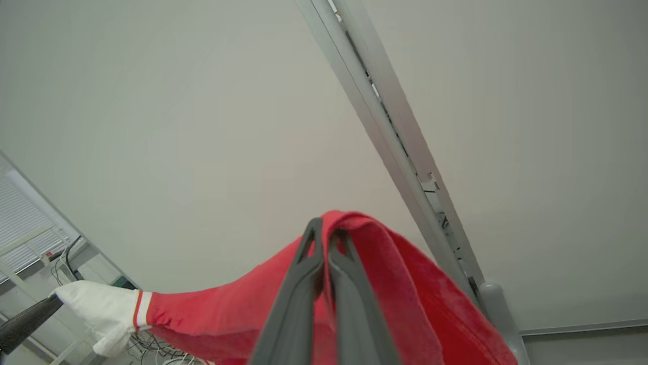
In terms of distance to the camera, which is greater: the spot at <598, 102> or the spot at <566, 275>?
Answer: spot at <566, 275>
How far does the grey rail at pixel <384, 127> sit from the spot at <345, 95>? Use centimeters. Digits only.
Answer: 7.6
depth check: the spot at <554, 144> beyond the spot at <251, 53>?
Answer: Nope.
Camera distance of the grey rail at pixel <384, 127>? Use centimeters. Digits only.
Answer: 37.7
How far into the scene is the spot at <345, 95>, counting from the camera? Use centimeters. Digits only.
Answer: 37.4
the depth at the spot at <501, 122>? Use centimeters. Digits only.
Answer: 32.5
Tell me how far into the scene the spot at <539, 150> sits, measured from the camera. Use centimeters. Digits only.
Answer: 32.5
